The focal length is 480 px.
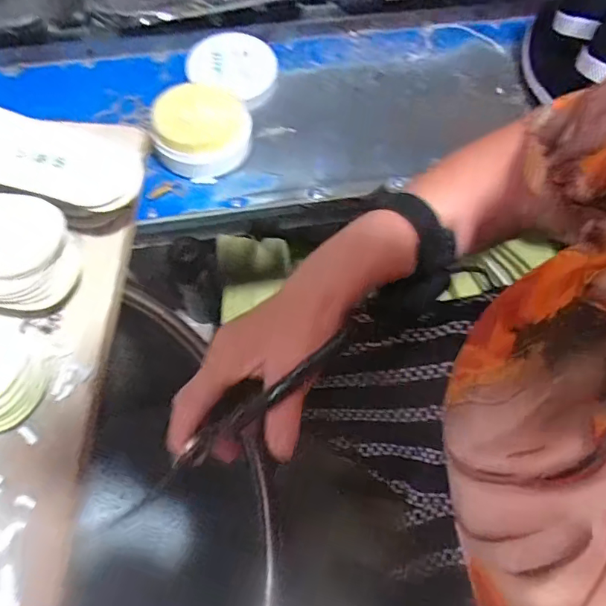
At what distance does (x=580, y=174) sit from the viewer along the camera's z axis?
0.266m

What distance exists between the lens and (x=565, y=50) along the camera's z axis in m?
0.538

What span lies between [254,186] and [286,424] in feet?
1.052

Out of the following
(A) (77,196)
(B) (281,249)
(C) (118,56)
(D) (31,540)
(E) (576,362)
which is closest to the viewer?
(E) (576,362)

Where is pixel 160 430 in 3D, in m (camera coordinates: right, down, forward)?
(-0.276, 0.247, 0.925)

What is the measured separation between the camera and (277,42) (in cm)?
59.5

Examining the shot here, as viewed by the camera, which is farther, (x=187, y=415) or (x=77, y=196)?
(x=77, y=196)

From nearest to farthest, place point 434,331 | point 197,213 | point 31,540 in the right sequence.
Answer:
1. point 31,540
2. point 434,331
3. point 197,213

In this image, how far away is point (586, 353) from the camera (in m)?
0.203

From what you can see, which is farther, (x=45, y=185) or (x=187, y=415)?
(x=45, y=185)

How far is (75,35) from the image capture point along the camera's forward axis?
586mm

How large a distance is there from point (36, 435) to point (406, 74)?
562 millimetres

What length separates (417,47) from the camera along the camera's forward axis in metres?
0.608

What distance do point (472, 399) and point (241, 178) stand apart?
34.5cm

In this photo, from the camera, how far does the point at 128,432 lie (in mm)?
902

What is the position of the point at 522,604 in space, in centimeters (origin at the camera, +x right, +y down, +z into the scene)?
(9.7, 13.4, 21.2)

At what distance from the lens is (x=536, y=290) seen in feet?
0.836

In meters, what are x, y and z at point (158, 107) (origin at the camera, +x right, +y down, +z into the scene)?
(-0.146, -0.198, 0.485)

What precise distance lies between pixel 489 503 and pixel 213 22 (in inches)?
24.03

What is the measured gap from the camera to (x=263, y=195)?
0.494 metres

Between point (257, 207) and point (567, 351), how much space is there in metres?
0.349

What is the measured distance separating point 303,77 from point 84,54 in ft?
0.896

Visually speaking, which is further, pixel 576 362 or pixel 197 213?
pixel 197 213
